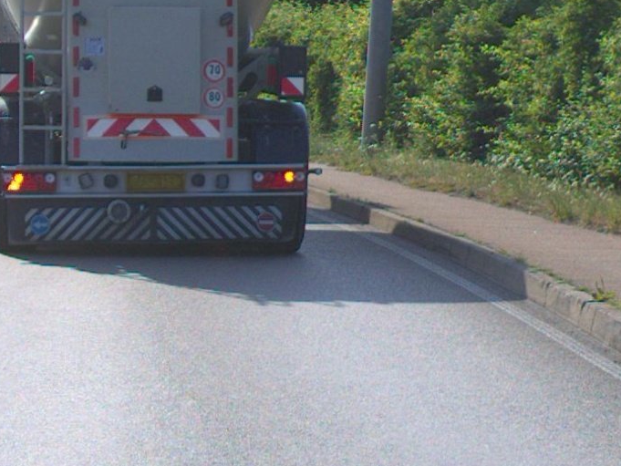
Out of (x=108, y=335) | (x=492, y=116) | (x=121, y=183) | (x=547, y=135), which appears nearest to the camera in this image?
(x=108, y=335)

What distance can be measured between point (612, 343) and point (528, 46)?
20212mm

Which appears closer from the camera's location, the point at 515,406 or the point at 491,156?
the point at 515,406

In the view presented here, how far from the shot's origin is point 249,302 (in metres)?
20.2

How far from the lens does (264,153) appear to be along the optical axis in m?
24.5

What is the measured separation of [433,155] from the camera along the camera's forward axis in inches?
1552

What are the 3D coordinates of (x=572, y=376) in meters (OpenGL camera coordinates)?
(1.34, -0.72, -15.95)

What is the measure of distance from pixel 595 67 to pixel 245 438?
2156cm

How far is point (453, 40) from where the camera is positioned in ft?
133

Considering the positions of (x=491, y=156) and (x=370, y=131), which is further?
(x=370, y=131)

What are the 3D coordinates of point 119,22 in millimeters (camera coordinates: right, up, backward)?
(-1490, 1638, -24408)

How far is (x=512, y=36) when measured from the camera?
3785 centimetres

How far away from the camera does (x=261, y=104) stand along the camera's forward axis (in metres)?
26.7

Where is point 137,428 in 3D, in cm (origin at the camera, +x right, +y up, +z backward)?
(-74, -83, -1340)

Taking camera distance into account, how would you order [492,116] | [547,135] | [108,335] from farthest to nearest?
[492,116] → [547,135] → [108,335]

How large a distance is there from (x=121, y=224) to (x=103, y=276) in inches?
62.1

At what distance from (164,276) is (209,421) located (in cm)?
921

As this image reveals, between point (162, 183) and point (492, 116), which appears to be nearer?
point (162, 183)

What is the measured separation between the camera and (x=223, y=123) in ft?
80.0

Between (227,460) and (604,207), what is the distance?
647 inches

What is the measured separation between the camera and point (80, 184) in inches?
956

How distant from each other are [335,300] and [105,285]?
183 centimetres

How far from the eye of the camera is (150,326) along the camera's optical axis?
61.0 feet
